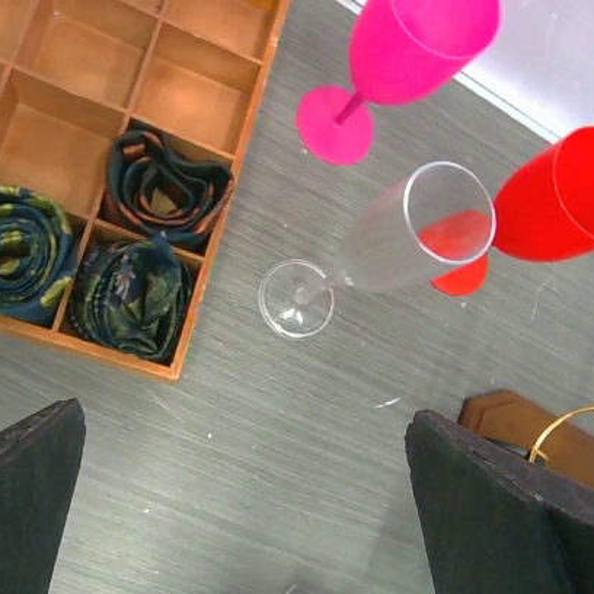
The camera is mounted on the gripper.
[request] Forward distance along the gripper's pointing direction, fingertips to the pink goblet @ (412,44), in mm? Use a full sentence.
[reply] The pink goblet @ (412,44) lies ahead of the gripper tips, along the gripper axis, by 284 mm.
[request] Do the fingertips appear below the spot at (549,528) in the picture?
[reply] No.
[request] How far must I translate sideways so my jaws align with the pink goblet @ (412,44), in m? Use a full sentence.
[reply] The left/right gap between the gripper fingers and the pink goblet @ (412,44) measures 0.099 m to the right.
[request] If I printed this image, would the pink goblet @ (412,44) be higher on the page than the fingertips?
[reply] Yes.
